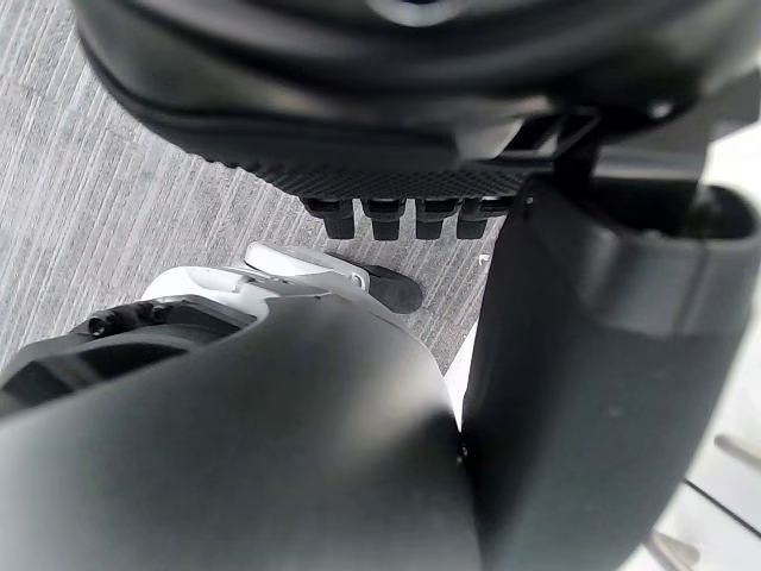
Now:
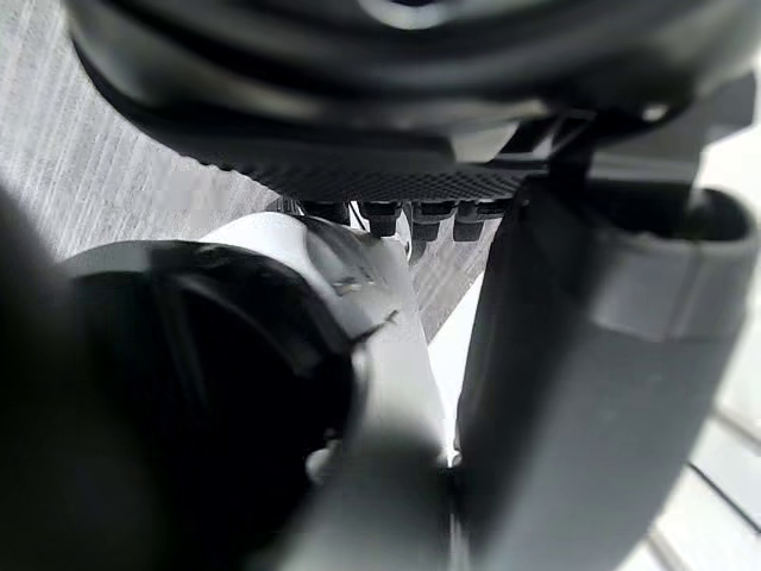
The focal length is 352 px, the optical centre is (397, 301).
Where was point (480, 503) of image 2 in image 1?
on the gripper
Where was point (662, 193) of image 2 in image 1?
on the gripper
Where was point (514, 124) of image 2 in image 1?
on the gripper
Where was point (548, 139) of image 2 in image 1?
on the gripper
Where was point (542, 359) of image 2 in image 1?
on the gripper
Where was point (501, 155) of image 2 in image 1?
on the gripper
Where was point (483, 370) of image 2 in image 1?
on the gripper
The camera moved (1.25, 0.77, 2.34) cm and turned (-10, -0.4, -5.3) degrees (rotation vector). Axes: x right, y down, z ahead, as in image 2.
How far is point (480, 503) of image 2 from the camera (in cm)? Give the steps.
Match in image 1: it moves with the camera, so can't triangulate
Depth ≈ 7.0 cm
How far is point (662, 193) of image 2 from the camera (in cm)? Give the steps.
Match in image 1: it moves with the camera, so can't triangulate
Depth ≈ 4.8 cm
